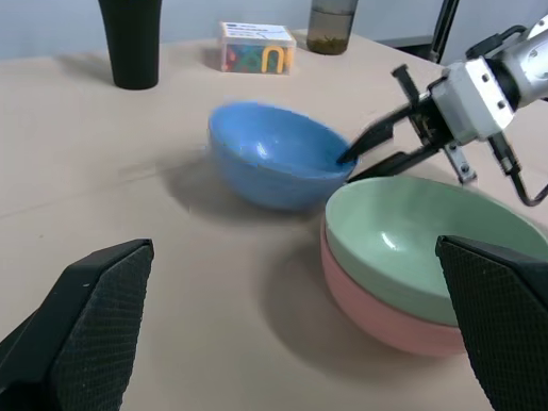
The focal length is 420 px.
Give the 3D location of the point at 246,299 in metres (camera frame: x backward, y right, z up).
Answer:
(-0.282, -0.019, -0.063)

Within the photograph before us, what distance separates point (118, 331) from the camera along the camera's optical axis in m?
0.078

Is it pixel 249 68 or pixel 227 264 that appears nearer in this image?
pixel 227 264

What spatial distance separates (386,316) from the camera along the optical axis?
225 millimetres

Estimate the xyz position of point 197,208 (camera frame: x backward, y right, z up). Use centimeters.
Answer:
(-36.5, -6.7, -0.3)

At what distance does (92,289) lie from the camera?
0.068m

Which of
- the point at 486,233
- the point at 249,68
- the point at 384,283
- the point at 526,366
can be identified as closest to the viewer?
the point at 526,366

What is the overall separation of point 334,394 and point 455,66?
0.781 ft

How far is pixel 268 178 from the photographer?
311 millimetres

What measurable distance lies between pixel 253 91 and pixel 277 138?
22.9 centimetres

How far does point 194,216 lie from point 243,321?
118 mm

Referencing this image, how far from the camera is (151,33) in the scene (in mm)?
548

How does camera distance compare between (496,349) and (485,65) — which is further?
(485,65)

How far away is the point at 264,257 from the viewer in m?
0.319

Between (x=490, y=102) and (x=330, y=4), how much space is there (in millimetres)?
544

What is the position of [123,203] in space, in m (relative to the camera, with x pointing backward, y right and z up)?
(-0.362, -0.130, 0.001)

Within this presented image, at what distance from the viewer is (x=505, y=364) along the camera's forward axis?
0.076 metres

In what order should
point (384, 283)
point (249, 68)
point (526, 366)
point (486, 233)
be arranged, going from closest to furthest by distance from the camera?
point (526, 366) → point (384, 283) → point (486, 233) → point (249, 68)

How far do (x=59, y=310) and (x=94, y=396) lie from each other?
1.5 centimetres

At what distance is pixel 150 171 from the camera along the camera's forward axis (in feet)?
1.336

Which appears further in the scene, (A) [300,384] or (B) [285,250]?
(B) [285,250]

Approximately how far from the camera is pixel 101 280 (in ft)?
0.234

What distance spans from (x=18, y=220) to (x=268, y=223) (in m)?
0.202
